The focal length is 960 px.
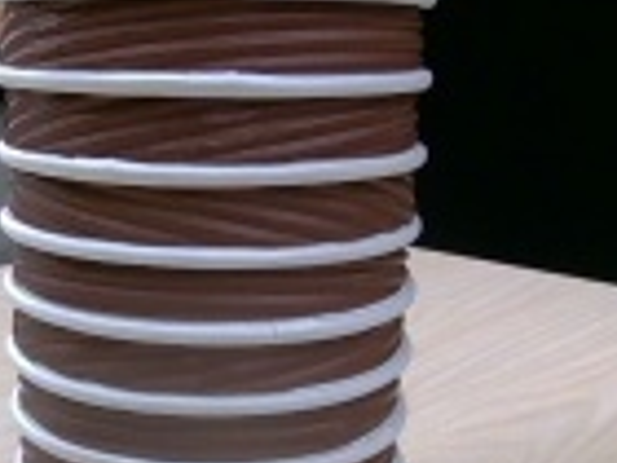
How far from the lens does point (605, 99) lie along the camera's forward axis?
832 millimetres

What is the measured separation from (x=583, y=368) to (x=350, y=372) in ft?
0.89

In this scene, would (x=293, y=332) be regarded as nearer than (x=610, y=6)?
Yes

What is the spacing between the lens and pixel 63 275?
0.18 m

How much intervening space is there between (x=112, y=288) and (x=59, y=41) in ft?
0.14

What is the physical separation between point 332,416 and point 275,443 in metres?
0.01

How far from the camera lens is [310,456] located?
0.593 feet

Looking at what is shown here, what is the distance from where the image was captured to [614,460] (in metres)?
0.33

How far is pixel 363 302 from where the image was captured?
18.4cm

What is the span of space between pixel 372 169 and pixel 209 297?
0.123 feet

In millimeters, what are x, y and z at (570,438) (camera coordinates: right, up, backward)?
(94, -75, -347)

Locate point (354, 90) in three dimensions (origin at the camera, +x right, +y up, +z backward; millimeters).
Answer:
(7, 24, -171)

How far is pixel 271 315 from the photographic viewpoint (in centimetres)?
17.2

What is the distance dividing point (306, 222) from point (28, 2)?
6.2 centimetres

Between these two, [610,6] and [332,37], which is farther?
[610,6]

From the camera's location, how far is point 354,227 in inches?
7.04

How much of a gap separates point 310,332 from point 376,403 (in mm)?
29

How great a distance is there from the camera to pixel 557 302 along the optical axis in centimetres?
54.2

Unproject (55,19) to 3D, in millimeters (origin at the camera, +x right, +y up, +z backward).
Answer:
(-44, 36, -167)

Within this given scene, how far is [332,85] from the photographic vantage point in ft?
0.55

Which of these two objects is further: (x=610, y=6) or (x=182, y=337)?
(x=610, y=6)
